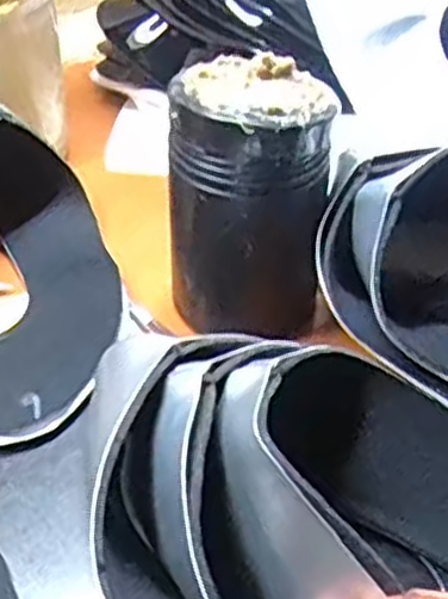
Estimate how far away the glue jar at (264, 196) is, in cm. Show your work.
Endpoints: (257, 55), (257, 335)
Actual span ≈ 17.1 cm
Apparent span = 335 - 55 = 280 px
Focal length ≈ 850 px
Depth = focal length * actual span / apparent span = 850 * 17.1 / 280 = 51.9 cm
